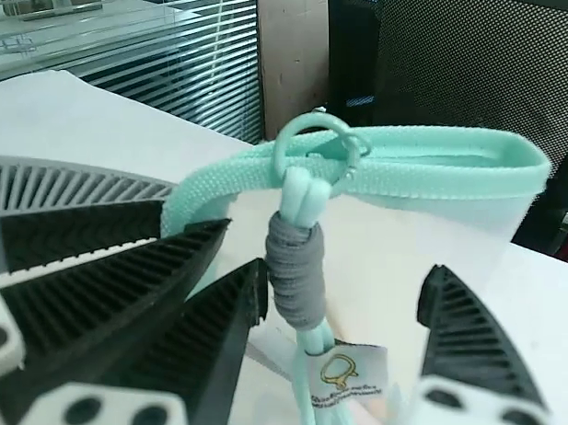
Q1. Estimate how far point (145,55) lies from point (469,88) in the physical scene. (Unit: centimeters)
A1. 66.9

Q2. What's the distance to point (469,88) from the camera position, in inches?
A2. 24.3

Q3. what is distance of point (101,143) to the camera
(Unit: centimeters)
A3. 51.8

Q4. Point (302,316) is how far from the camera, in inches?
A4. 5.2

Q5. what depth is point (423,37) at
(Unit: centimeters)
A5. 62.3

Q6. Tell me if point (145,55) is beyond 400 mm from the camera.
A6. Yes.

